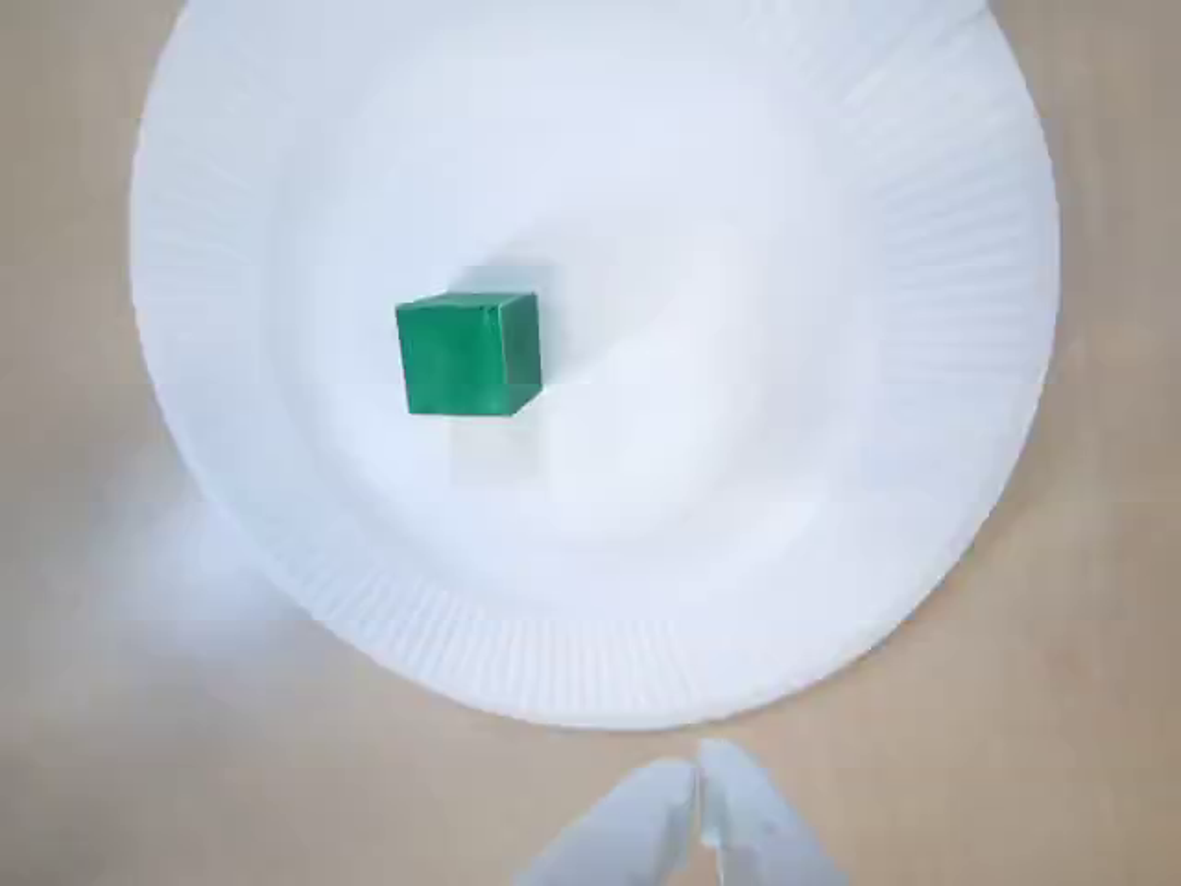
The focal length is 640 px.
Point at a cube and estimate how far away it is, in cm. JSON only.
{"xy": [471, 353], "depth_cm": 12.2}
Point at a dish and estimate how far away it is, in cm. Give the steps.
Pixel: (921, 554)
Endpoints: (146, 364), (1047, 364)
Size in the image = 1047 - 146 = 901 px
Physical size: about 18.5 cm
Distance from the camera = focal length * physical size / size in the image = 640 * 18.5 / 901 = 13.1 cm
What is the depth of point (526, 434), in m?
0.151
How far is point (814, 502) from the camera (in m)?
0.137
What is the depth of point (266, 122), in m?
0.134
